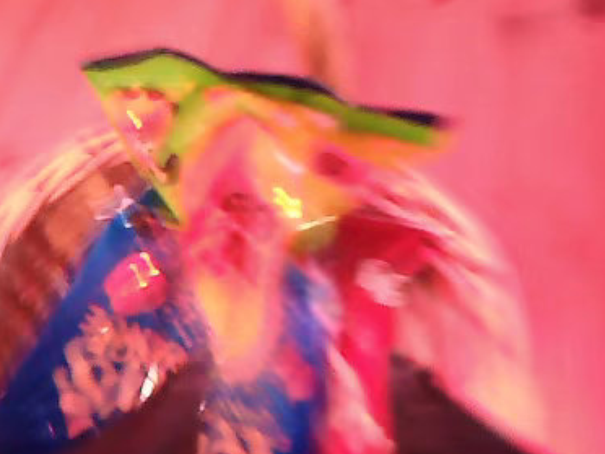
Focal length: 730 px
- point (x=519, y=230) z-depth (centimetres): 36.1
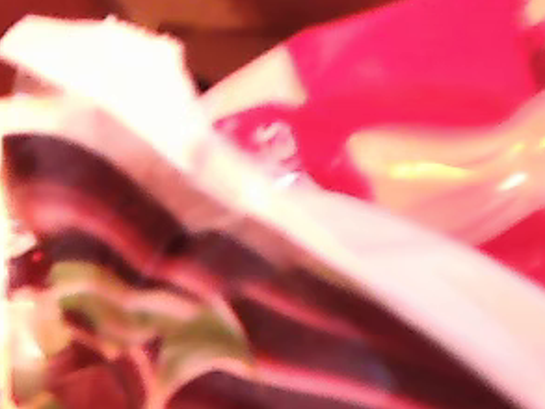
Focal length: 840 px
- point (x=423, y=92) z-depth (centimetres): 13.0
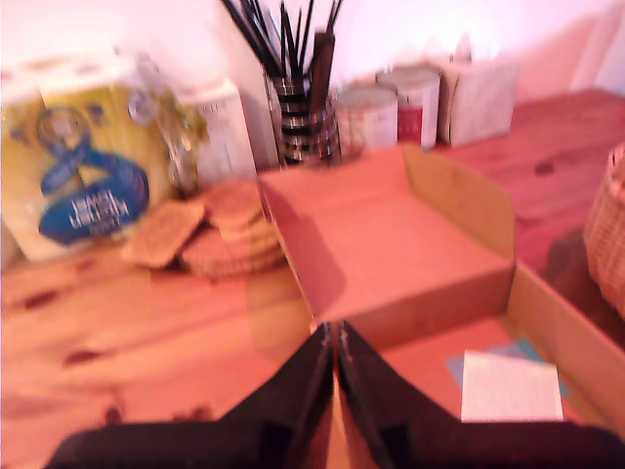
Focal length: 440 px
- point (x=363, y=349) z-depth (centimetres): 11.0
